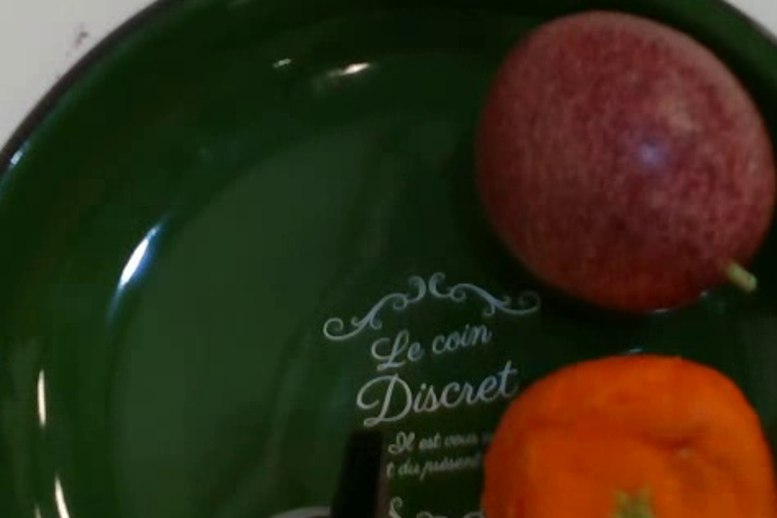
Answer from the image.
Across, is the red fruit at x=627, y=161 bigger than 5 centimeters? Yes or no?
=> yes
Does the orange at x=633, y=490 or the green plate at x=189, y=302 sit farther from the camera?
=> I think the green plate.
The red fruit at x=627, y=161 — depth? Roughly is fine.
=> I'd say 19 centimeters.
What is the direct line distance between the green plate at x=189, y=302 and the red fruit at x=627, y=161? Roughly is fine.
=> 12 centimeters
